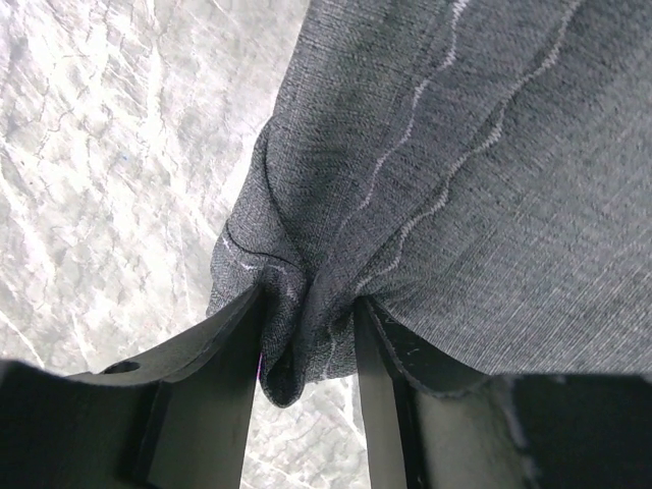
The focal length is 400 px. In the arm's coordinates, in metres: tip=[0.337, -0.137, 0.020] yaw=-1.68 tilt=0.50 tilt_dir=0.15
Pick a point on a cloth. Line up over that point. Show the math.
Cloth: pixel (451, 170)
Going straight down, the gripper lands at: (308, 294)
Gap right in the picture: about 0.046 m
Gap up in the picture: about 0.048 m
Picture right, in the arm's axes = (cos(yaw), sin(yaw)) = (cos(-1.68), sin(-1.68)) = (-0.109, -0.994)
Picture up, in the arm's axes = (-sin(yaw), cos(yaw)) = (0.994, -0.109)
Move = gap right * picture right + gap up * picture up = 0.046 * (-0.109, -0.994) + 0.048 * (0.994, -0.109) = (0.043, -0.051) m
Goal = tip + move = (0.337, -0.137) + (0.043, -0.051) = (0.380, -0.188) m
Length of the move = sqrt(0.043^2 + (-0.051)^2) = 0.067 m
Lined up already (within 0.02 m)? 0.067 >= 0.02, so no
